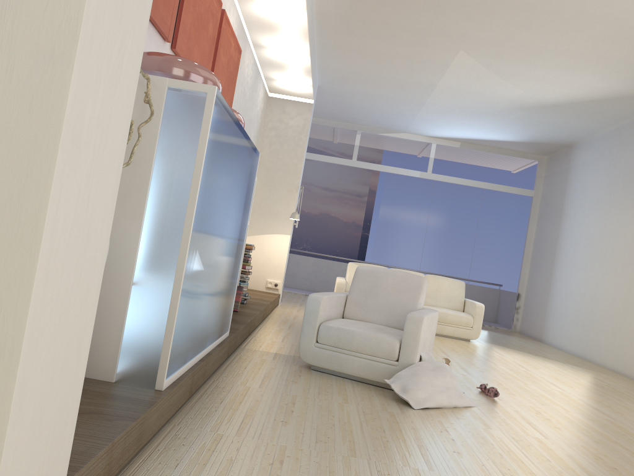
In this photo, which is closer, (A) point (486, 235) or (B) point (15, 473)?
(B) point (15, 473)

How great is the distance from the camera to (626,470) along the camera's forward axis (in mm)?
3020

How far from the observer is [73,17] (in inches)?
45.7

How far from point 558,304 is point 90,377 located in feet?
28.4

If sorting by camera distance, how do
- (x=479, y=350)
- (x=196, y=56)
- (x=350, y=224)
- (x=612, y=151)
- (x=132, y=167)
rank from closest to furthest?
(x=132, y=167), (x=196, y=56), (x=479, y=350), (x=612, y=151), (x=350, y=224)

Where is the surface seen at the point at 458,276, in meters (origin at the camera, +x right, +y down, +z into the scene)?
(2.85, 0.77, 11.07)

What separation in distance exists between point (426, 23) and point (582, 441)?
450 centimetres

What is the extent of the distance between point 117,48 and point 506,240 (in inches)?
419

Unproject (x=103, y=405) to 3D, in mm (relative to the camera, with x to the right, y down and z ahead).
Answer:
(-833, 652, 2138)

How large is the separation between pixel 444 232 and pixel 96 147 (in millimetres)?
10256

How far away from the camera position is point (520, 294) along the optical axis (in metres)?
11.0

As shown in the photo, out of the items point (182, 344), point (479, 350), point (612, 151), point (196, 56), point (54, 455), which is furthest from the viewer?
point (612, 151)

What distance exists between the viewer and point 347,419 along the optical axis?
10.1ft

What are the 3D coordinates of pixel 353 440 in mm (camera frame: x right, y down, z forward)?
(183, 1008, 2728)

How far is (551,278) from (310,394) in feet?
25.1

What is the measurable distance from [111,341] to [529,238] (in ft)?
32.9

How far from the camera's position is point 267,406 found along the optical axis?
306 centimetres

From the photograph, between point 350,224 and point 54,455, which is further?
point 350,224

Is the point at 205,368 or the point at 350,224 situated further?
the point at 350,224

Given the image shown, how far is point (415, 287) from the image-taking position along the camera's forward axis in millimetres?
4604

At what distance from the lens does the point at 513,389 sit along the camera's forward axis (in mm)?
4816

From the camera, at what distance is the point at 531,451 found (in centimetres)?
306

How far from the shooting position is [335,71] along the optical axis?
8139mm
